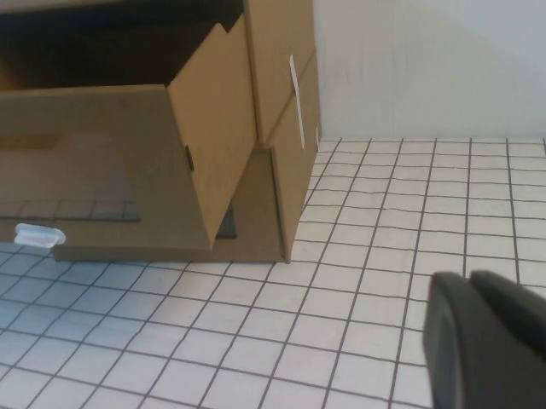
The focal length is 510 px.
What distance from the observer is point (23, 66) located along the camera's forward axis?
51.8 cm

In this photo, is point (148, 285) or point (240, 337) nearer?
point (240, 337)

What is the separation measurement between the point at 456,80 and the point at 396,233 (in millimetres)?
276

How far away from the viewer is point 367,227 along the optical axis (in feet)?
1.94

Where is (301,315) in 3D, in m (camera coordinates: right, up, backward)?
(0.033, -0.099, -0.480)

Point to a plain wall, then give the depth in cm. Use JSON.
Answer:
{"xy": [426, 69], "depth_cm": 72.1}

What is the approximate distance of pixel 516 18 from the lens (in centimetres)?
65.3

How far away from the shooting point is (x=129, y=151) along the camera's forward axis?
328mm

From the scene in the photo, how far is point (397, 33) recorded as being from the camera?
0.71 meters

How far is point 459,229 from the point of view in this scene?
0.56m

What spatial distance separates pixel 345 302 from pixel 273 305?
2.73 inches

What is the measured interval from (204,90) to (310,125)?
0.37 metres

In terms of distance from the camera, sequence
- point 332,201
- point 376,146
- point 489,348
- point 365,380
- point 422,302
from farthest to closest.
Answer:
1. point 376,146
2. point 332,201
3. point 422,302
4. point 365,380
5. point 489,348

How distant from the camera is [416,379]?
40.2 centimetres

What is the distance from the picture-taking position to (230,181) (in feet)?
1.34

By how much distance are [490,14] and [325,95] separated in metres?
0.24

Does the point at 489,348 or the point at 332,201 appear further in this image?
the point at 332,201

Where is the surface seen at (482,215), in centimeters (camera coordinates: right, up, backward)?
(24.3, -0.6, -58.4)
